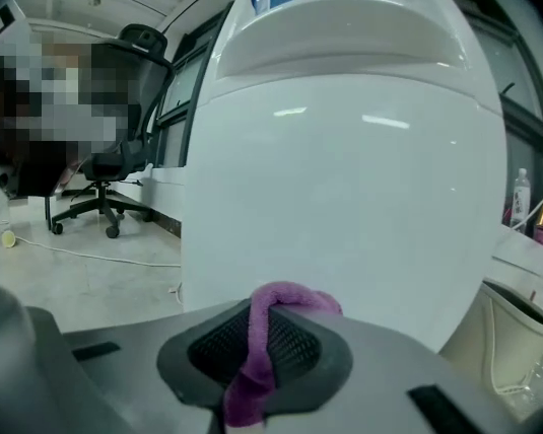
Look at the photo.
### In this picture, how far from the camera is pixel x=369, y=186 (metres)? Just the number.
0.08

### closest to cam between pixel x=132, y=318 and pixel x=366, y=319?
pixel x=366, y=319

### distance camera pixel x=317, y=111
Report lengths in metres. Just the number.
0.09

